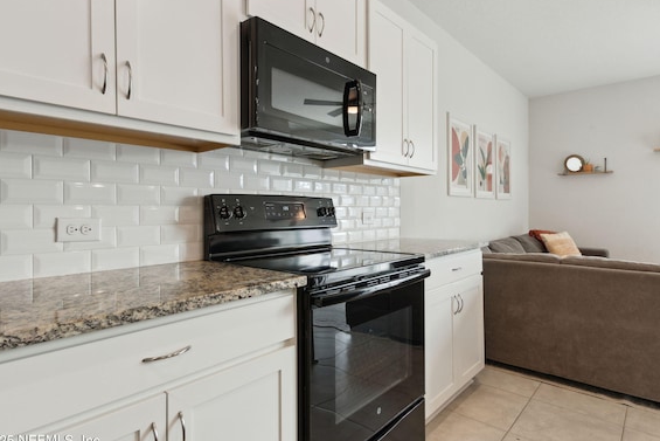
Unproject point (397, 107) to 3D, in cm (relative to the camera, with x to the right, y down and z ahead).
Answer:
(40, -67, 214)

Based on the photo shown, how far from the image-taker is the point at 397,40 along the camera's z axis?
7.02 ft

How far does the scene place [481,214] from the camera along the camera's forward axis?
3963mm

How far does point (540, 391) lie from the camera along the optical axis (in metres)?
2.38

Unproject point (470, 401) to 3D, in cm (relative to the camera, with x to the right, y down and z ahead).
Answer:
(87, 112, 228)

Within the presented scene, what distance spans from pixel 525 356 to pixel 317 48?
246cm

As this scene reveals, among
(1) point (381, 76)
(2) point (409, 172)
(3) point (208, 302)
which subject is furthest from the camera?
(2) point (409, 172)

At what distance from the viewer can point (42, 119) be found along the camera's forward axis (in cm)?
110

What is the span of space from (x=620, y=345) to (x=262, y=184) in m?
2.37

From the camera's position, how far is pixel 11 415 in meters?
0.70

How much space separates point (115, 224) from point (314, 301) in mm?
777

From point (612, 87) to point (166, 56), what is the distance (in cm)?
546

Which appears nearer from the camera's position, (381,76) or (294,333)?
(294,333)

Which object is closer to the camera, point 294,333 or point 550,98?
point 294,333

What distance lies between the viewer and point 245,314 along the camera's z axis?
3.50 ft

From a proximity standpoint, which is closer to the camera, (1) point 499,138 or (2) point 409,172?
(2) point 409,172

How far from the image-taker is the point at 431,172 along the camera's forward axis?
2457mm

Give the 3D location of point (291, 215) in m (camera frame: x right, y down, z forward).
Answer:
(-0.19, -0.02, 1.85)

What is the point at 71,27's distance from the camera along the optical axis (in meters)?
1.01

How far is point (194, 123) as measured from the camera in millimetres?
1272

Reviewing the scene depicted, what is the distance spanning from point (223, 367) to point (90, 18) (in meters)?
1.03

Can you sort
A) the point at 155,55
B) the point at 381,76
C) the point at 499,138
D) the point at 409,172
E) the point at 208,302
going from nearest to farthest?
the point at 208,302 → the point at 155,55 → the point at 381,76 → the point at 409,172 → the point at 499,138

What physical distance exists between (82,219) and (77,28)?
598 millimetres
